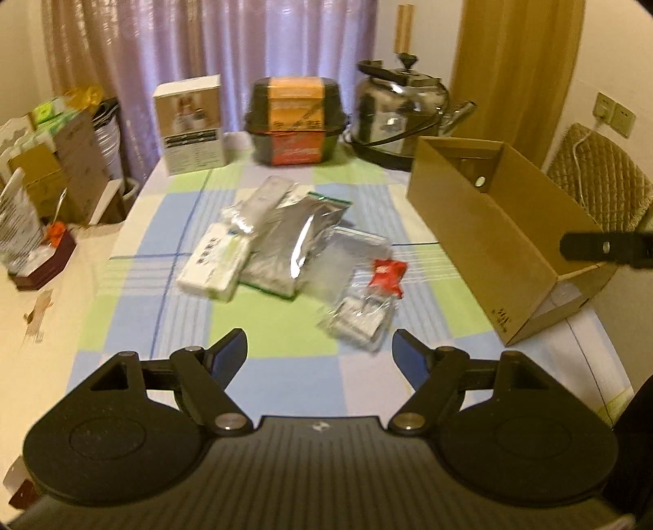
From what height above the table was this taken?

Roughly 11.9 inches.

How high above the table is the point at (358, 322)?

Roughly 0.6 inches.

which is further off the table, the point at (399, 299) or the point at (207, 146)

The point at (207, 146).

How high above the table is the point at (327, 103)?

Roughly 5.5 inches.

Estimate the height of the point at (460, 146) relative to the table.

Roughly 4.5 inches.

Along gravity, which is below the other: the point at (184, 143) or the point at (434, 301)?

The point at (434, 301).

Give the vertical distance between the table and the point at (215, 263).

Roughly 0.9 inches.

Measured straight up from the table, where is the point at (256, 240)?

Roughly 0.8 inches.

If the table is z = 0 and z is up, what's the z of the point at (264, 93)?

Roughly 6.3 inches.

